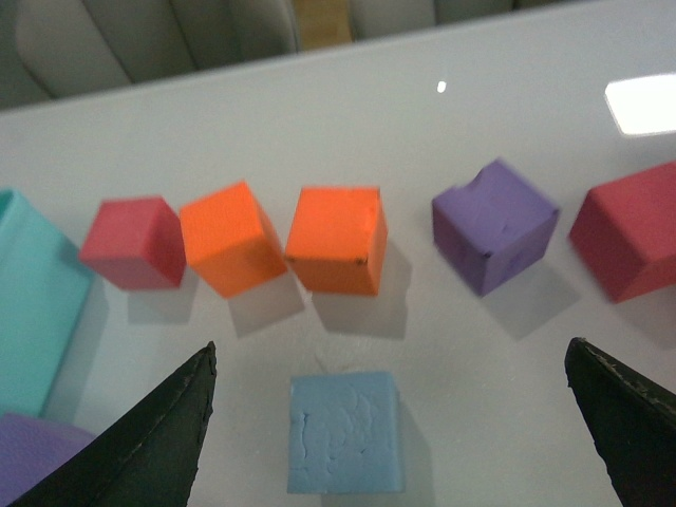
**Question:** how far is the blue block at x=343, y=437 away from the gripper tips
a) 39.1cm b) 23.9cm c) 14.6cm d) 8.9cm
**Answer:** c

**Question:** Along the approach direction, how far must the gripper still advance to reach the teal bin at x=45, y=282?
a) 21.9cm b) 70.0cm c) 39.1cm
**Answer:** a

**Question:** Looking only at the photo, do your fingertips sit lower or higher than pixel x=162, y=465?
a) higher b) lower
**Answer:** a

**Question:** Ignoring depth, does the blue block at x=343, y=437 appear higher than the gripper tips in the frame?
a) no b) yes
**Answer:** a

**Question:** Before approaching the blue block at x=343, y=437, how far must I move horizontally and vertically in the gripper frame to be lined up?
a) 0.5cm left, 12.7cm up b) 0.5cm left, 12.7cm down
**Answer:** b

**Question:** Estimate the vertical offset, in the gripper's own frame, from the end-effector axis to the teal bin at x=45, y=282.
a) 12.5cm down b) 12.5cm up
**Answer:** a

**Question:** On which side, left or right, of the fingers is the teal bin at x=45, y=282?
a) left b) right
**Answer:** a

